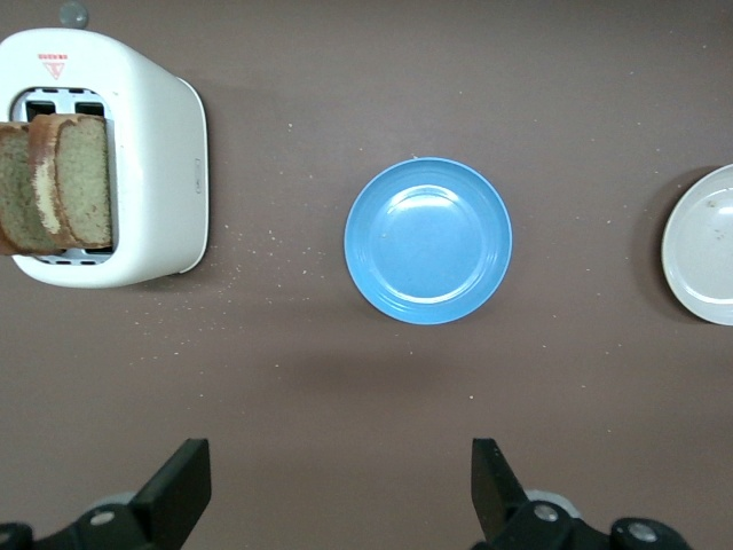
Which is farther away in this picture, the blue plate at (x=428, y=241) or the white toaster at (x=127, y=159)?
Probably the blue plate.
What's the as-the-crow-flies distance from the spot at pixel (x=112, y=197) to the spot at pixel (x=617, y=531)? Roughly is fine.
My estimate is 425 millimeters.
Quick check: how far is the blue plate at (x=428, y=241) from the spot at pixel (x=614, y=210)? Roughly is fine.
It's about 235 millimeters.
